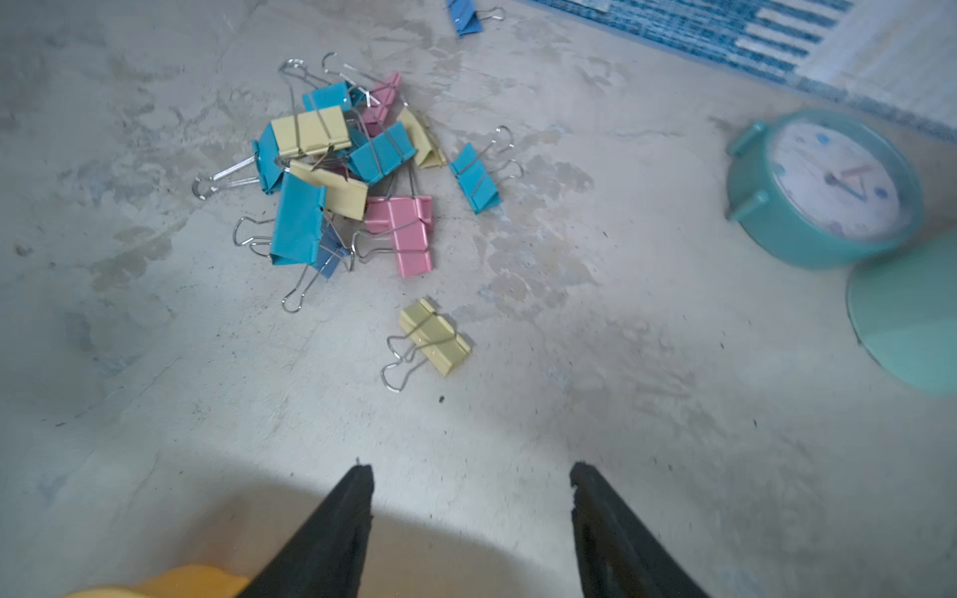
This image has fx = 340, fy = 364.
Operator: Estimate depth: the round teal alarm clock @ <829, 187>. Give it in centimetres. Roughly is fine.
Robot: 27 centimeters from the camera.
Operator: From the gripper's perspective, how far above or below its aim is the round teal alarm clock @ <829, 187> (centimetres)? Roughly is fine.
Robot: A correction of 4 centimeters up.
Operator: Which way, and how far, should the hand shift sideways to be centered on the round teal alarm clock @ <829, 187> (centimetres)? Roughly is fine.
Robot: Approximately 28 centimeters right.
